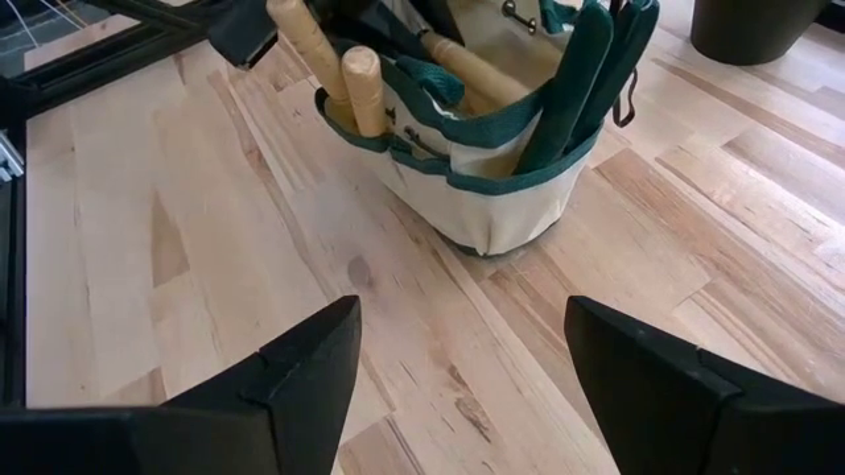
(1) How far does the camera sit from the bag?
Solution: Maybe 22.2 centimeters.
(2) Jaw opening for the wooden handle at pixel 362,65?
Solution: 1.5 centimeters
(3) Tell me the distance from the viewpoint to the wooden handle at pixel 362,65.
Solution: The depth is 19.0 centimeters.
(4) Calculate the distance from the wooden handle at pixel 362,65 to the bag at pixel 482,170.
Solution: Around 7.8 centimeters, point to point.
